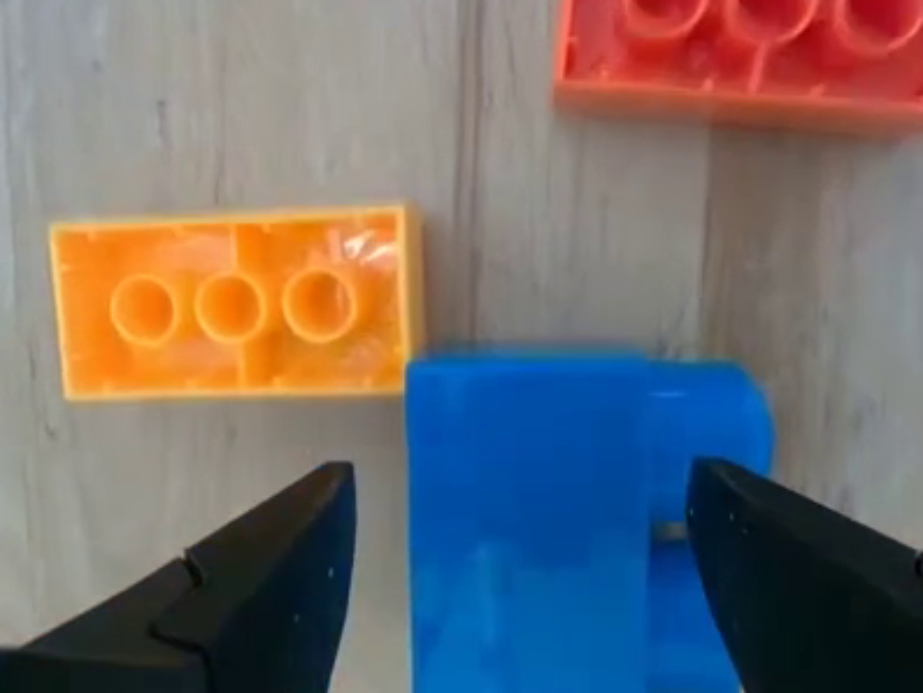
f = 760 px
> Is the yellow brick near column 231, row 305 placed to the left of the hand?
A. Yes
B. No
A
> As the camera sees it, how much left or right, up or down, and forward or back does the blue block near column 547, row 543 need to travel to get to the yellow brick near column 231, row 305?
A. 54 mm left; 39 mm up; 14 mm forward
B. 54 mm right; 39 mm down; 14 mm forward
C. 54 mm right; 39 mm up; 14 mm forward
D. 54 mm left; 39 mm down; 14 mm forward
A
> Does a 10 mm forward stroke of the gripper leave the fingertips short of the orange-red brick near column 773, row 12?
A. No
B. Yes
B
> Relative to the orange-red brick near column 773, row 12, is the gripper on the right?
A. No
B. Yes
A
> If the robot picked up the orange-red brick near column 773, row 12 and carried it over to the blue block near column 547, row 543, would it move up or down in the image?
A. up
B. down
B
